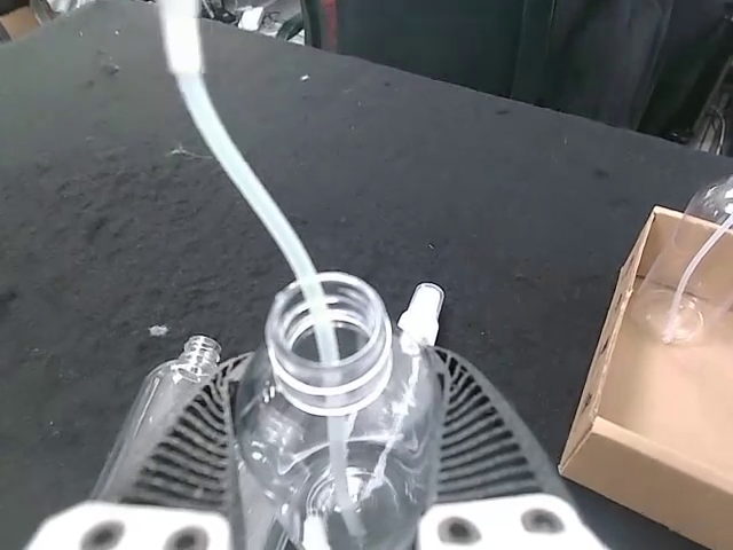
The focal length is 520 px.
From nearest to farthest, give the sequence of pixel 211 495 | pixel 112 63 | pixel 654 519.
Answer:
pixel 211 495 < pixel 654 519 < pixel 112 63

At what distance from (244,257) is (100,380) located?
0.11m

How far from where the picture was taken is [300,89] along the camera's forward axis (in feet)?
1.46

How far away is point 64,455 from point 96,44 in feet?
1.42

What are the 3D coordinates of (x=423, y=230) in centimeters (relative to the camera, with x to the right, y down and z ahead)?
(4.1, -2.5, 33.9)

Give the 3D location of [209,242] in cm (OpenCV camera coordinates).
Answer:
(-9.9, -1.8, 34.1)

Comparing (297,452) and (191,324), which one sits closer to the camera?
(297,452)

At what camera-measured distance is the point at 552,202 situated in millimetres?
349

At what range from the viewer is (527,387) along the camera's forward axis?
0.27 meters

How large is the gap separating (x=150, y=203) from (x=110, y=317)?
9.5cm

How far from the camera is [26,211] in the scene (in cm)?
36.7

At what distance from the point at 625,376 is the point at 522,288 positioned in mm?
71

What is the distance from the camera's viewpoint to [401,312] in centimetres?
30.1

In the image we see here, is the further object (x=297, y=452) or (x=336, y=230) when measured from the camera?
(x=336, y=230)

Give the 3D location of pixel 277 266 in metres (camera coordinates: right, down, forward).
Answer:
(-0.052, -0.002, 0.326)

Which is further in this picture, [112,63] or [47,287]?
[112,63]

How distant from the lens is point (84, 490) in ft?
0.81

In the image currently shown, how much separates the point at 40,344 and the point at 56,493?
0.298 feet

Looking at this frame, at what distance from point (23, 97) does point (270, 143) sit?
251 millimetres

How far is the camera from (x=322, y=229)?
0.34 meters

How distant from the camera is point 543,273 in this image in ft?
1.03

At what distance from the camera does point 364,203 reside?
356 millimetres

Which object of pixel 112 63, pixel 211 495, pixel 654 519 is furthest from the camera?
pixel 112 63
